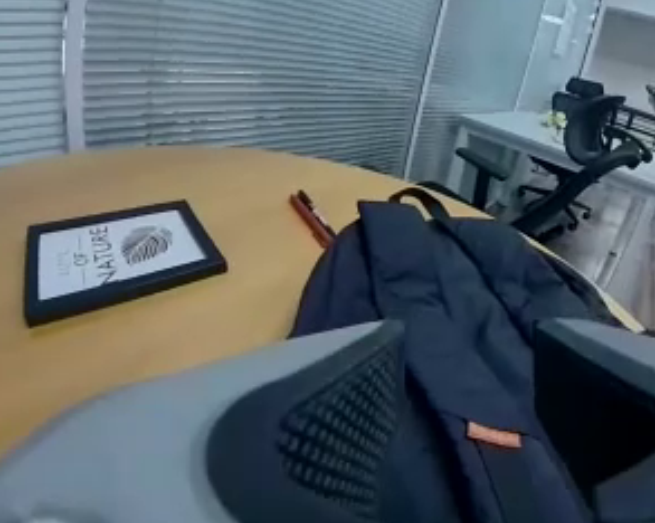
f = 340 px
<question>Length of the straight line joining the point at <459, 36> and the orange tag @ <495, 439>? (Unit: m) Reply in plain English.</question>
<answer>distance from the point at <459, 36> to the orange tag @ <495, 439> is roughly 1.435m</answer>
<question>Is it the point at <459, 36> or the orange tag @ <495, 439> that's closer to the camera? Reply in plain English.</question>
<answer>Between the orange tag @ <495, 439> and the point at <459, 36>, the nearer to the camera turns out to be the orange tag @ <495, 439>.</answer>
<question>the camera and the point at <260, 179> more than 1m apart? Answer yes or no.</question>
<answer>no</answer>
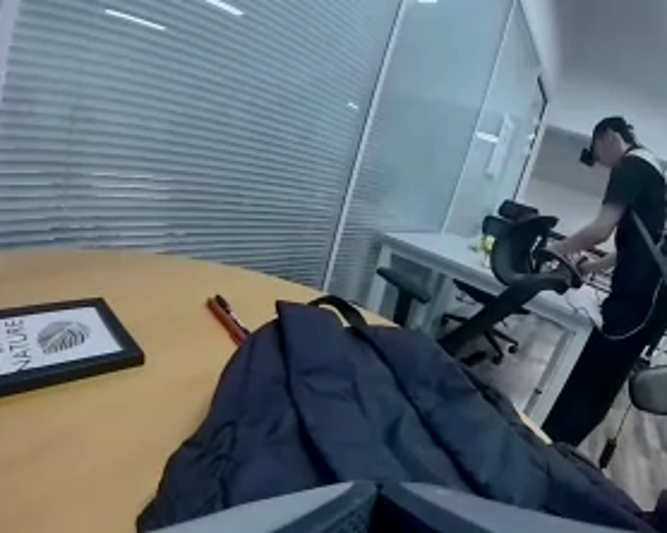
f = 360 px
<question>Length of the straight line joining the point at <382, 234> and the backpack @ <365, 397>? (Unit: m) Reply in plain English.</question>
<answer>distance from the point at <382, 234> to the backpack @ <365, 397> is roughly 1.346m</answer>
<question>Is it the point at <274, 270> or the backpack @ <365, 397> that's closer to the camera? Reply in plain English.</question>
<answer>Between the backpack @ <365, 397> and the point at <274, 270>, the nearer to the camera turns out to be the backpack @ <365, 397>.</answer>
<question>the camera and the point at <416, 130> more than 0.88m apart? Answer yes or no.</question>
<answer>yes</answer>
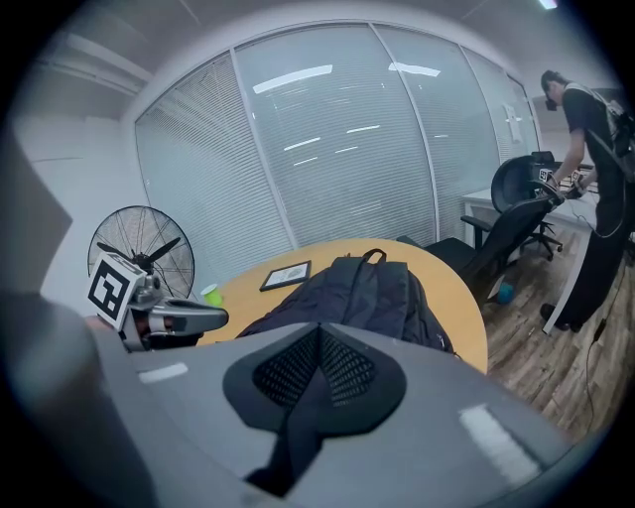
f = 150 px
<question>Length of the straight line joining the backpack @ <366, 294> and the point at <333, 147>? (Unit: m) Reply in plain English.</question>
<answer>distance from the backpack @ <366, 294> to the point at <333, 147> is roughly 0.884m</answer>
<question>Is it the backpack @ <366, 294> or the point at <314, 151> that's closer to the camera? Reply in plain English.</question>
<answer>Between the point at <314, 151> and the backpack @ <366, 294>, the nearer to the camera turns out to be the backpack @ <366, 294>.</answer>
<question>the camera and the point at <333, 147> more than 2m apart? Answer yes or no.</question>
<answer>no</answer>
